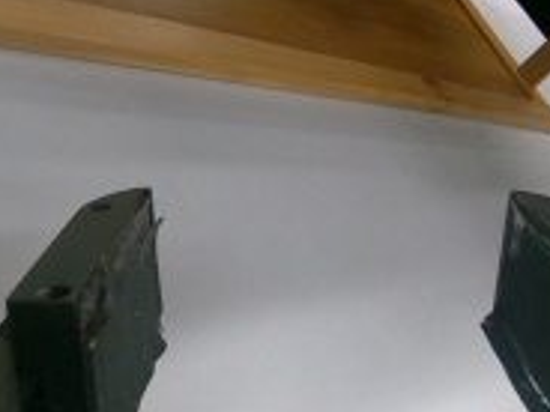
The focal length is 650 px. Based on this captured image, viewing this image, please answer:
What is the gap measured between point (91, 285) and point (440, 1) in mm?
488

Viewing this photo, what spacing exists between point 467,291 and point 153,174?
15.2cm

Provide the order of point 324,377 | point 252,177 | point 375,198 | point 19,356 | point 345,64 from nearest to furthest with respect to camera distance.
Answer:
point 19,356 → point 324,377 → point 252,177 → point 375,198 → point 345,64

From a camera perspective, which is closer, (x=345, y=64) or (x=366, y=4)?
(x=345, y=64)

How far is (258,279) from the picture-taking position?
219mm

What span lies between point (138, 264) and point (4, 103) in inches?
5.14

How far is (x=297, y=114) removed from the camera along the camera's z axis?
0.30 m

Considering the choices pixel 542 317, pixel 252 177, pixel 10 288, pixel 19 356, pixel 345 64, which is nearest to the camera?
pixel 19 356

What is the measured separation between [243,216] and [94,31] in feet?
0.28

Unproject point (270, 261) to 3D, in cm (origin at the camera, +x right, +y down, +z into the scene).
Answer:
(-0.1, 2.0, 22.8)

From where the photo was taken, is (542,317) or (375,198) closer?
(542,317)

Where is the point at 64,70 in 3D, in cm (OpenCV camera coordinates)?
(-7.2, -4.6, 22.8)

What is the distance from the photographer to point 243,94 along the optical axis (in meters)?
0.28

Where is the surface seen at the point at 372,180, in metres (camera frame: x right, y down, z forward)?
(0.045, -0.011, 0.298)

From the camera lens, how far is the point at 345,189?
282mm

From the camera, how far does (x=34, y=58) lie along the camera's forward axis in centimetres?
22.4

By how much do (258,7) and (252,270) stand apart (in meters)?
0.16

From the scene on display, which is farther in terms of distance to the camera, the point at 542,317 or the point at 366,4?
the point at 366,4

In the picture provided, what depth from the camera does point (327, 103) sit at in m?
0.32

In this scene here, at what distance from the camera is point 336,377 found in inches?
8.32

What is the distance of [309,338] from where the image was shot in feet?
0.71

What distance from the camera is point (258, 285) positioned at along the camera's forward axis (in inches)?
8.55

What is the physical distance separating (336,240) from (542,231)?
16.0cm
